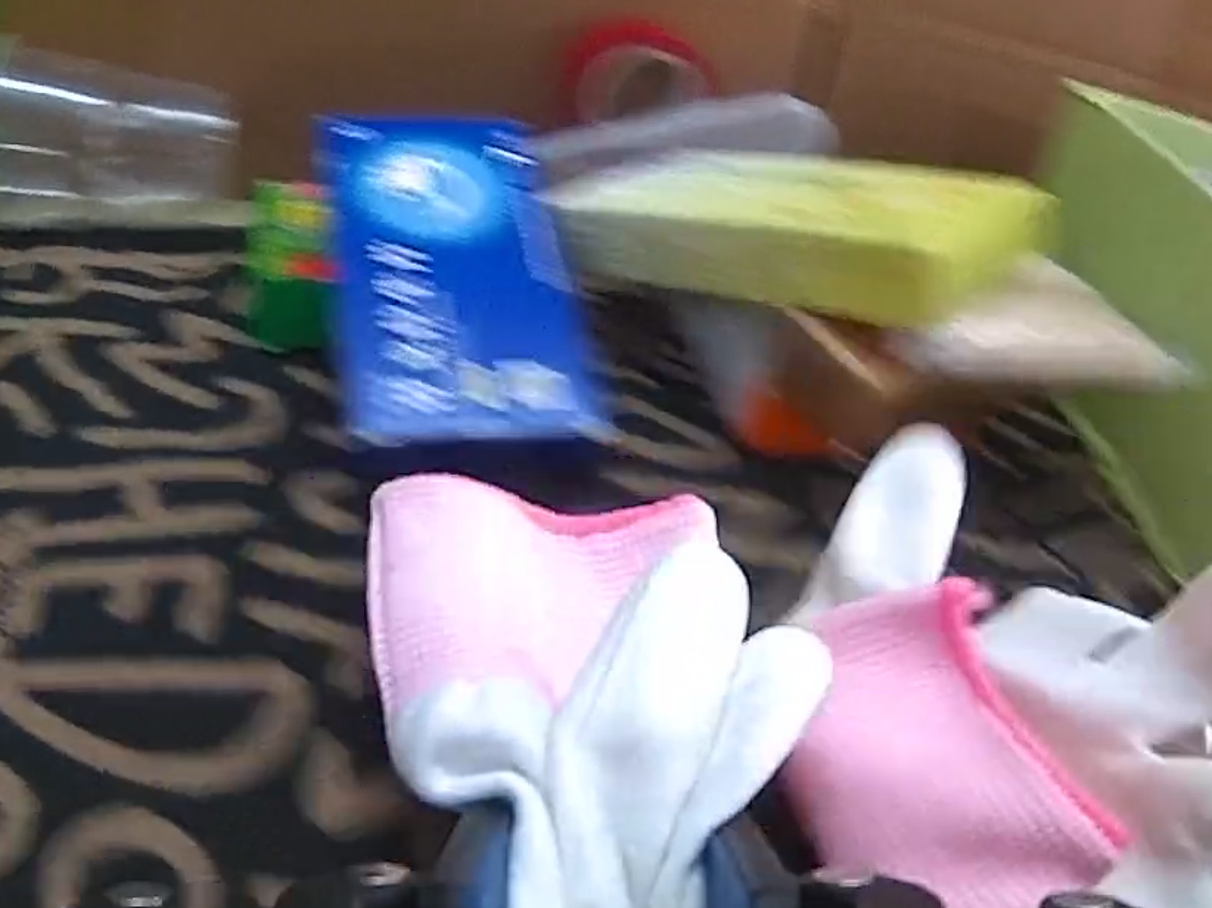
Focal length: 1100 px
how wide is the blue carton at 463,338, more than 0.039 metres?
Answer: Yep.
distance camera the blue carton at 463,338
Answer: 242 millimetres.
